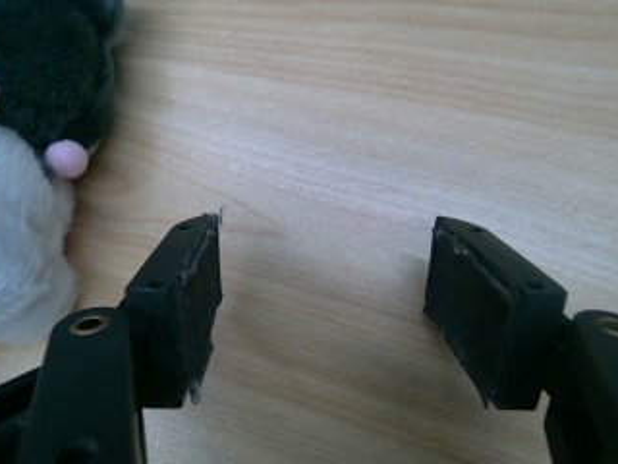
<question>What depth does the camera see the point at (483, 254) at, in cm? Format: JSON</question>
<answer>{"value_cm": 7.5}</answer>
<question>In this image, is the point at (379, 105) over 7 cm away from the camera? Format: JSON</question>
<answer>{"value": true}</answer>
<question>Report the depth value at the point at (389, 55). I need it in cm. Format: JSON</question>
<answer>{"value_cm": 13.5}</answer>
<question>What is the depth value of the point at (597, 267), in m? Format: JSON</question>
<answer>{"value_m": 0.109}</answer>
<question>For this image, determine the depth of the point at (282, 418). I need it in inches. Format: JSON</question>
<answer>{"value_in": 4.0}</answer>
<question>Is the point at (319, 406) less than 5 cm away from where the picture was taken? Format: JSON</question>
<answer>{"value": false}</answer>
